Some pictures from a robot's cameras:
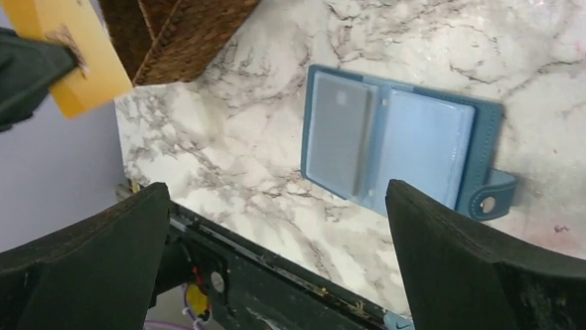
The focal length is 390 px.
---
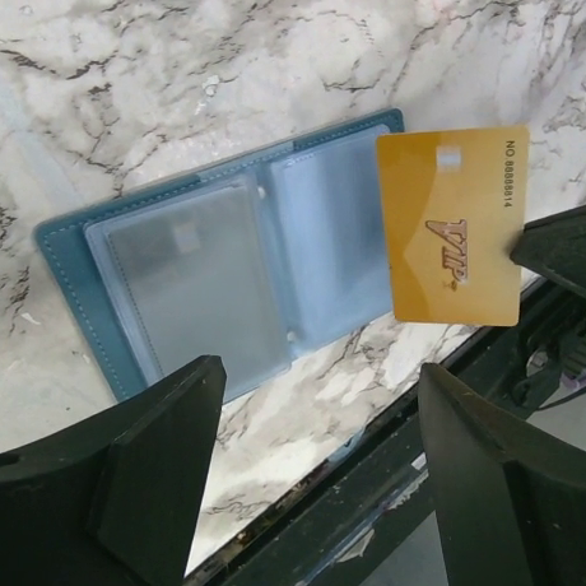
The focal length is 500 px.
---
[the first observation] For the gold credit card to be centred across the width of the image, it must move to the right.
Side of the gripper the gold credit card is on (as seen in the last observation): right
